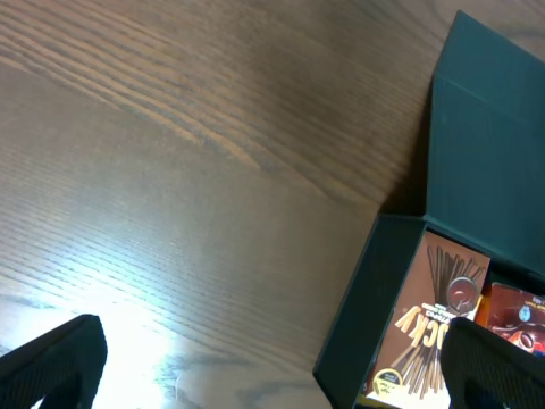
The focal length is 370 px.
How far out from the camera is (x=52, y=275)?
0.327 meters

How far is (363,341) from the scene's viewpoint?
0.323m

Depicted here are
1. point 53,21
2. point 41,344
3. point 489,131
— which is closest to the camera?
point 41,344

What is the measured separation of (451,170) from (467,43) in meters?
0.166

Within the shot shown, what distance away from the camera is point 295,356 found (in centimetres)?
37.6

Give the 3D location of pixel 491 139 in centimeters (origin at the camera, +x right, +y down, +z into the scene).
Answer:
(22.9, -6.8, 38.4)

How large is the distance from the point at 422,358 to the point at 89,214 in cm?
31.6

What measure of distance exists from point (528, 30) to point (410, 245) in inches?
12.31

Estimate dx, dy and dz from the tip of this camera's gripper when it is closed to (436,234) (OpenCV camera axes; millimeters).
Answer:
(143, -8, 223)

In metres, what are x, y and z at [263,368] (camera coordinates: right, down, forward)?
(-0.009, 0.165, 0.370)

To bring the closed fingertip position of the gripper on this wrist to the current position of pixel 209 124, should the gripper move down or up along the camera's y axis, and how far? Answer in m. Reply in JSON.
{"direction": "up", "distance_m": 0.110}

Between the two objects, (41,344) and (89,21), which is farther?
(89,21)

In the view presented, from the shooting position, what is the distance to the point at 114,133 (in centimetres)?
33.4

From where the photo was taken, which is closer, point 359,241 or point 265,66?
point 265,66

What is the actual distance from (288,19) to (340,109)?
0.333 ft

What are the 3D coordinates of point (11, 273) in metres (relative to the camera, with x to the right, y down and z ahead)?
(-0.229, 0.061, 0.320)

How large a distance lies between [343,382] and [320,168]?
20.0 cm

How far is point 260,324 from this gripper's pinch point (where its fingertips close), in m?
0.286

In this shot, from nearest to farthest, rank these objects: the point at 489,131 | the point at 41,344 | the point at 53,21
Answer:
the point at 41,344
the point at 53,21
the point at 489,131

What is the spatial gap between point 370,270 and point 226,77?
23.3 cm

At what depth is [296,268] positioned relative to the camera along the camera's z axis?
37.3cm

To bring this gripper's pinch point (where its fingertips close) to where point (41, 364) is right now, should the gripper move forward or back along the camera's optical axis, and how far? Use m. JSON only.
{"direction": "back", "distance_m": 0.024}

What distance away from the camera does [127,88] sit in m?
0.335

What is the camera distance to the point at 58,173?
326mm

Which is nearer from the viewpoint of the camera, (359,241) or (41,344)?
(41,344)

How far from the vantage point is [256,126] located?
36.0 centimetres

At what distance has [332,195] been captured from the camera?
1.242ft
